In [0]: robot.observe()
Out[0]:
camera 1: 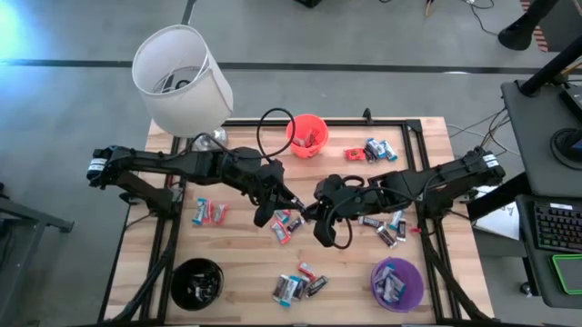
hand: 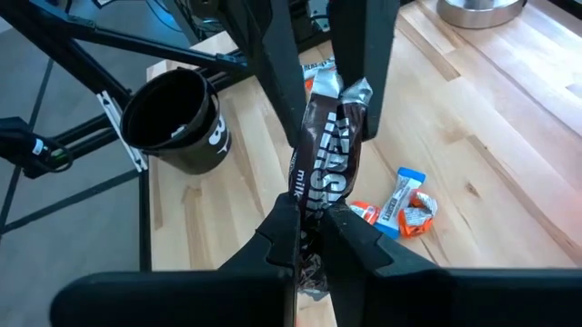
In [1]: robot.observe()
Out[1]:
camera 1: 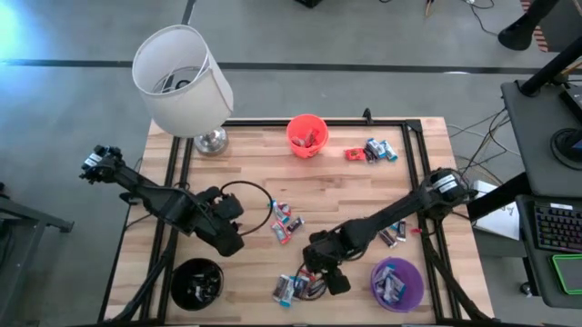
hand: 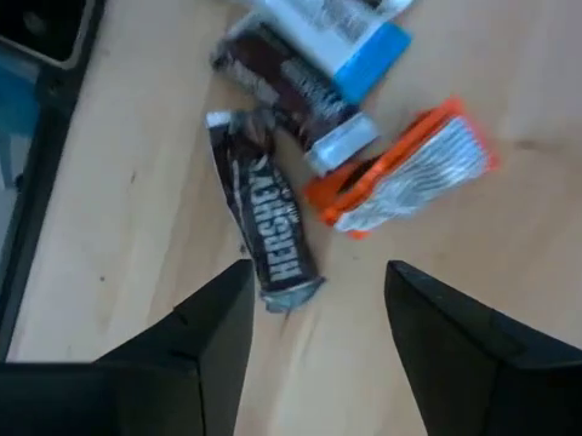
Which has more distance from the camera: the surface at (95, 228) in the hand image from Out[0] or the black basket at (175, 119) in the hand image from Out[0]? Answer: Probably the surface at (95, 228) in the hand image from Out[0].
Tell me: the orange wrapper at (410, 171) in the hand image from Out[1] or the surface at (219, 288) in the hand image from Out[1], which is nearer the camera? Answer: The surface at (219, 288) in the hand image from Out[1] is nearer the lens.
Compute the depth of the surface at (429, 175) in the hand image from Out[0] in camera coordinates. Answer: Roughly 0.38 metres.
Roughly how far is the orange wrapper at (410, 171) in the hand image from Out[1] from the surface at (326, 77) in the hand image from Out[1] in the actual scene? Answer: About 0.05 metres.
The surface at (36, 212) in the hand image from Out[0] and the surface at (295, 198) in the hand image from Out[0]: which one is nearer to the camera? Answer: The surface at (295, 198) in the hand image from Out[0] is nearer.
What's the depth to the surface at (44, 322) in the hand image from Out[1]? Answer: It's roughly 0.20 metres from the lens.
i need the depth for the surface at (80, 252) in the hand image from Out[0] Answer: It's 1.56 metres away.
